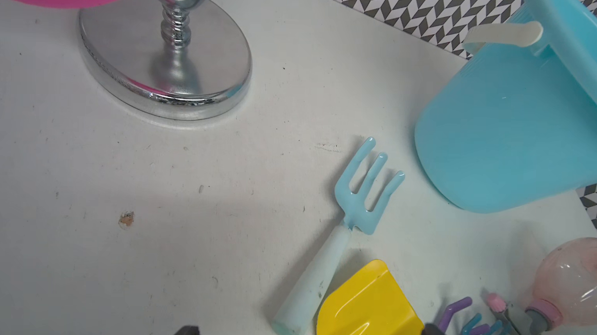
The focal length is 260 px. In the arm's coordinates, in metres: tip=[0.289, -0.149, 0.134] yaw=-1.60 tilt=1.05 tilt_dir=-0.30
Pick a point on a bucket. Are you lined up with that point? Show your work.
Bucket: pixel (532, 127)
Where the gripper would land if it went straight down: (224, 333)
Error right in the image ≈ 0.231 m
Error up in the image ≈ 0.152 m
Image right, in the arm's axes = (cos(yaw), sin(yaw)) = (cos(-1.60), sin(-1.60)) = (-0.029, -1.000)
Image up, in the arm's axes = (-sin(yaw), cos(yaw)) = (1.000, -0.029)
Move = error right × image right + error up × image up = 0.231 × (-0.029, -1.000) + 0.152 × (1.000, -0.029) = (0.145, -0.235) m
New position = tip + move = (0.289, -0.149) + (0.145, -0.235) = (0.434, -0.384) m
Length of the move = √(0.145² + (-0.235)²) = 0.276 m
Lined up (within 0.02 m)? 0.276 ≥ 0.02, so no
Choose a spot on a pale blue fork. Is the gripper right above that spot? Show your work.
Pale blue fork: pixel (292, 319)
Where the gripper would land if it went straight down: (224, 333)
Error right in the image ≈ 0.045 m
Error up in the image ≈ 0.009 m
Image right, in the arm's axes = (cos(yaw), sin(yaw)) = (cos(-1.60), sin(-1.60)) = (-0.029, -1.000)
Image up, in the arm's axes = (-sin(yaw), cos(yaw)) = (1.000, -0.029)
Move = error right × image right + error up × image up = 0.045 × (-0.029, -1.000) + 0.009 × (1.000, -0.029) = (0.008, -0.045) m
New position = tip + move = (0.289, -0.149) + (0.008, -0.045) = (0.297, -0.194) m
Length of the move = √(0.008² + (-0.045)²) = 0.046 m
Lined up (within 0.02 m)? 0.046 ≥ 0.02, so no
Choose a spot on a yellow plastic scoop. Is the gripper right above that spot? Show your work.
Yellow plastic scoop: pixel (371, 325)
Where the gripper would land if it went straight down: (224, 333)
Error right in the image ≈ 0.119 m
Error up in the image ≈ 0.006 m
Image right, in the arm's axes = (cos(yaw), sin(yaw)) = (cos(-1.60), sin(-1.60)) = (-0.029, -1.000)
Image up, in the arm's axes = (-sin(yaw), cos(yaw)) = (1.000, -0.029)
Move = error right × image right + error up × image up = 0.119 × (-0.029, -1.000) + 0.006 × (1.000, -0.029) = (0.003, -0.119) m
New position = tip + move = (0.289, -0.149) + (0.003, -0.119) = (0.292, -0.268) m
Length of the move = √(0.003² + (-0.119)²) = 0.119 m
Lined up (within 0.02 m)? 0.119 ≥ 0.02, so no
